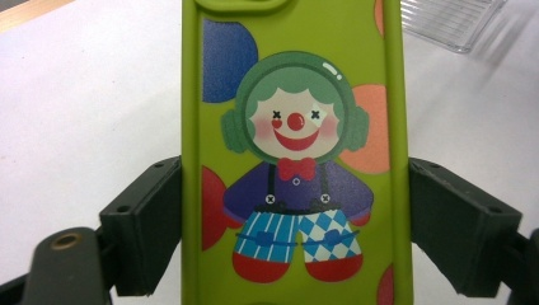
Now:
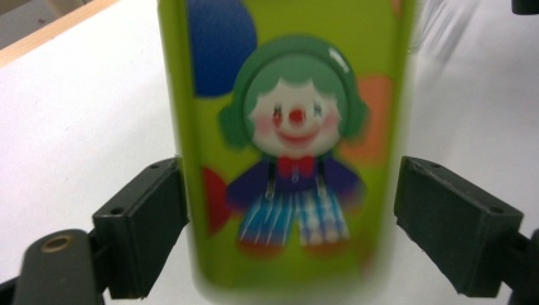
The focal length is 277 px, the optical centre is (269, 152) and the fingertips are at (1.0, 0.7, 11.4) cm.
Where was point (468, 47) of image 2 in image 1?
[520, 56]
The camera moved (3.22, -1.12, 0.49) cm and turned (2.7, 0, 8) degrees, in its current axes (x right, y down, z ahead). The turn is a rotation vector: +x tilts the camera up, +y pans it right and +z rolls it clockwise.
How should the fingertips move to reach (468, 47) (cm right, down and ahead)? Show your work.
In image 1: (520, 56)
Lens distortion: small
Corrected for the turn = (520, 56) rotated by (-2.7, 0, -8) degrees = (501, 37)
Parallax in x = 501 − 468 = 33 px
Pixels from centre = 501 − 269 = 232 px
Depth = (focal length × move right − pixels from centre × move ahead) ÷ parallax = (277 × 3.22 − 232 × 0.49) ÷ 33 = (891.94 − 113.68) ÷ 33 = 778.26 ÷ 33 = 23.6 cm
Right of the camera ≈ 17.2 cm
Down from the camera ≈ -9.1 cm
From the fingertips = (right, down, depth) − fingertips = (17.2, -9.1, 23.6) − (1.0, 0.7, 11.4) = (16.2, -9.8, 12.2) cm
Between the fingers? no
